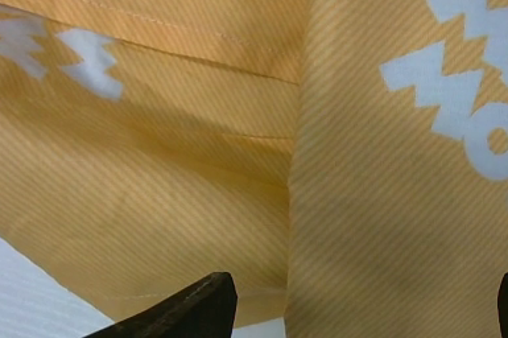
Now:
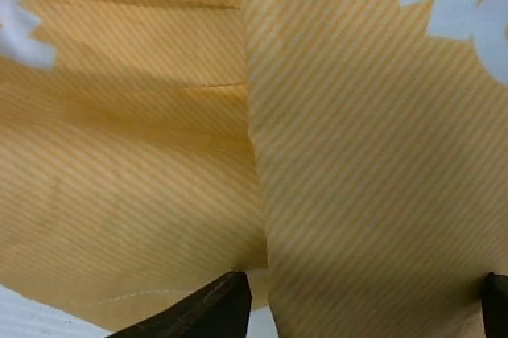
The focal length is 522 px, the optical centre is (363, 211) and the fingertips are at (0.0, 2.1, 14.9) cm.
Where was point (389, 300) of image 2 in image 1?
[377, 329]
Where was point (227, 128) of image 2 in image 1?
[252, 171]
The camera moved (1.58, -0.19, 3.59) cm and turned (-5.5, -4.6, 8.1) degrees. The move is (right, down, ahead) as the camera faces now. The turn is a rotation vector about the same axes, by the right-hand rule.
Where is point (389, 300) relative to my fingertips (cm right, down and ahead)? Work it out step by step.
Same point in image 1: (377, 329)
Lens distortion: small
With the camera's turn undone = (377, 329) rotated by (5.5, 4.6, -8.1) degrees = (431, 272)
Shift in x = 431 - 389 = 42 px
Pixels from centre = 431 - 363 = 68 px
Depth = (focal length * move right - pixels from centre * move ahead) / shift = (522 * 1.58 - 68 * 3.59) / 42 = (824.76 - 244.12) / 42 = 580.64 / 42 = 13.8 cm
Right of the camera = (x - centre x) * depth / focal length = (389 - 363) * 13.8 / 522 = 0.7 cm
Down from the camera = (y - centre y) * depth / focal length = (300 - 211) * 13.8 / 522 = 2.4 cm
Offset = (right, down, depth) - fingertips = (0.7, 2.4, 13.8) - (0.0, 2.1, 14.9) = (0.7, 0.3, -1.1) cm
Would closing now pinch that exact spot? yes
